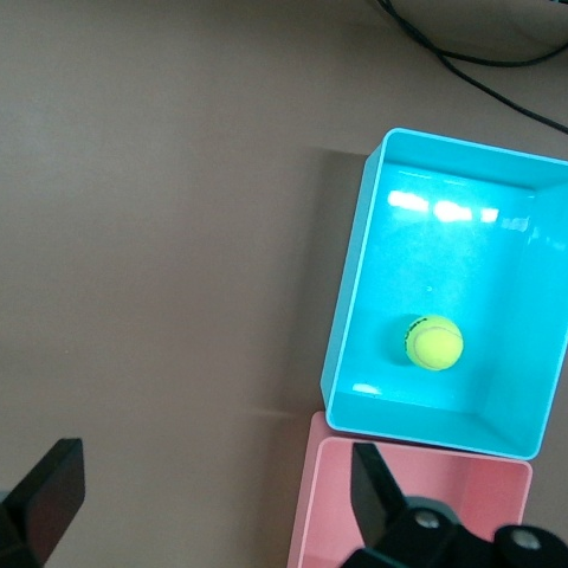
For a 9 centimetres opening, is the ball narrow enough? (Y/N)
Y
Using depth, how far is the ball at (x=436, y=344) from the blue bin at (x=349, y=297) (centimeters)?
around 12.1 centimetres
